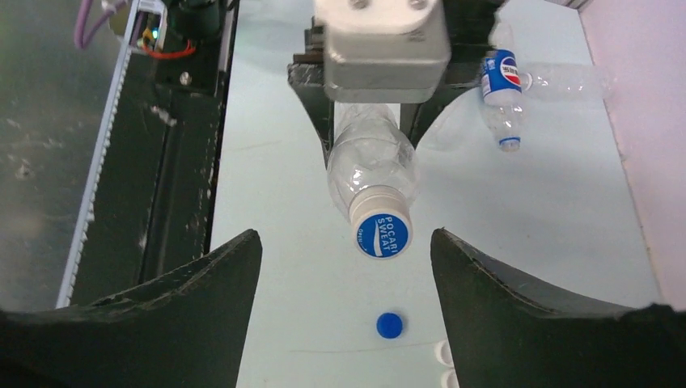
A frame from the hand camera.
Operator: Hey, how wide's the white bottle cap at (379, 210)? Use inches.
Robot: 1.1 inches
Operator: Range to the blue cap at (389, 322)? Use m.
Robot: 0.420 metres
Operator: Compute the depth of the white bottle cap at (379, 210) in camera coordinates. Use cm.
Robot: 16.8 centimetres
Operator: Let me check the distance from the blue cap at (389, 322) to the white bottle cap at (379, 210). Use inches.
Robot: 11.6 inches
